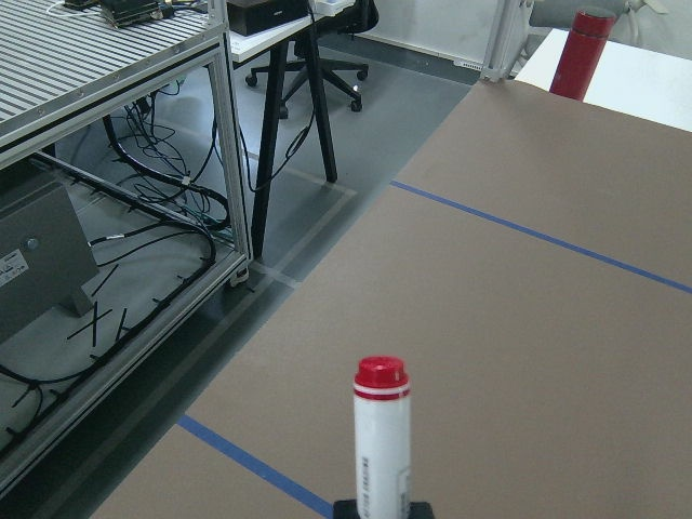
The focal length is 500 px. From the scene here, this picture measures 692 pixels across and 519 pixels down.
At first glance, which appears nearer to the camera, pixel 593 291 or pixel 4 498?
pixel 593 291

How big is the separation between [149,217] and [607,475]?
1607 millimetres

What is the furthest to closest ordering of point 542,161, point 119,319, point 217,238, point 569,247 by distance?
point 217,238
point 119,319
point 542,161
point 569,247

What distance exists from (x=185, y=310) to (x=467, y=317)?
1.09 m

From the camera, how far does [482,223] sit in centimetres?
60.8

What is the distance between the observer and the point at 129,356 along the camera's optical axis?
129.9 cm

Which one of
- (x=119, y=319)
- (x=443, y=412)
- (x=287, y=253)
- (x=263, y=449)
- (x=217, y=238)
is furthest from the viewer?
(x=287, y=253)

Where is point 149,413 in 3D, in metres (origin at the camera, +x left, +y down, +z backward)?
(0.508, 0.393, -1.298)

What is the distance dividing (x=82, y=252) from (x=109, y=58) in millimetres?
541

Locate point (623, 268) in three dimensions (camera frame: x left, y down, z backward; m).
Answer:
(-0.313, 0.008, -0.566)

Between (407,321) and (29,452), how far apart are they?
3.408 feet

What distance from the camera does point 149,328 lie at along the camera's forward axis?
4.484 feet

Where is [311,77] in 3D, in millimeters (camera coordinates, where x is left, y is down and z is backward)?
(116, -627, -1707)

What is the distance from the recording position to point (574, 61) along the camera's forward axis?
84.8 cm

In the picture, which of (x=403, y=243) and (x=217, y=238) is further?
(x=217, y=238)

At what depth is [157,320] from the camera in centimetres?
138.7

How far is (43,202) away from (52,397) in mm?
467

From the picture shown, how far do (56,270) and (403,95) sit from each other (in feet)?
6.44

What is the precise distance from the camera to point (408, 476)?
0.14 meters

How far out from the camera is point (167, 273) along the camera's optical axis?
152.8cm

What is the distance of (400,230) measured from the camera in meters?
0.59

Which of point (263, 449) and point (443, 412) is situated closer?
point (263, 449)

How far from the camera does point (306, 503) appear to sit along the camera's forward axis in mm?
368
